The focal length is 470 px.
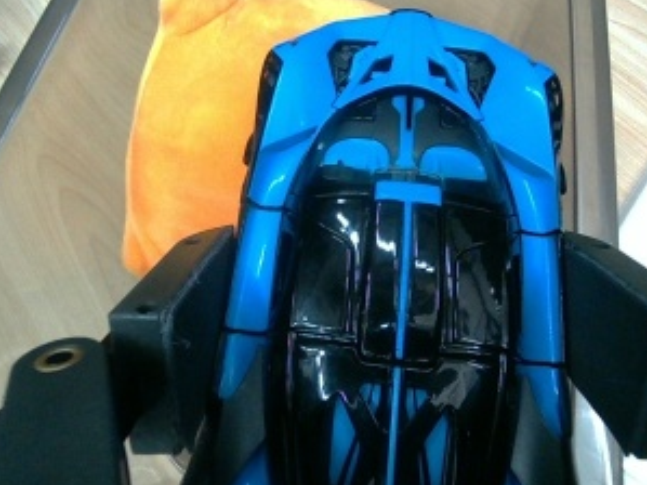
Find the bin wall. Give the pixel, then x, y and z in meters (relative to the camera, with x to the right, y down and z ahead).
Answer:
(585, 98), at (0.154, -0.085, 0.268)

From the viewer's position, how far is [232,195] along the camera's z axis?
15.3cm

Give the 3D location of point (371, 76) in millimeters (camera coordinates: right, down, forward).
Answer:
(9, -32, 91)

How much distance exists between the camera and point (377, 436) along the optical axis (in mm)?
78

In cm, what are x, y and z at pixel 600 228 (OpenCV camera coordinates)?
(14.4, -0.7, 23.8)

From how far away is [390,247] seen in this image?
8.3cm

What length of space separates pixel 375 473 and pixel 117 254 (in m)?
0.217

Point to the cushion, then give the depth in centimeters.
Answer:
(180, 109), 15.1 centimeters

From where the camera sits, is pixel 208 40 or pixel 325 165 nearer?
pixel 325 165

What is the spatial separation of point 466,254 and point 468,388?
0.076ft

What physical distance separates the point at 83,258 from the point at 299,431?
0.219 metres

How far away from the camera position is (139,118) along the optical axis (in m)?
0.157

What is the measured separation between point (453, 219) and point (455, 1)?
276 mm

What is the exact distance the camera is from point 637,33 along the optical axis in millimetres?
282

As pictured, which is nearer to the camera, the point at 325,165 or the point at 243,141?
the point at 325,165

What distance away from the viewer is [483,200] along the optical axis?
0.282 ft

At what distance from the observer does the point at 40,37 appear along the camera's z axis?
32.2cm

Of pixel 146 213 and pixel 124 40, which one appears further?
pixel 124 40

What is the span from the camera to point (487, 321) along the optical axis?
8.2cm
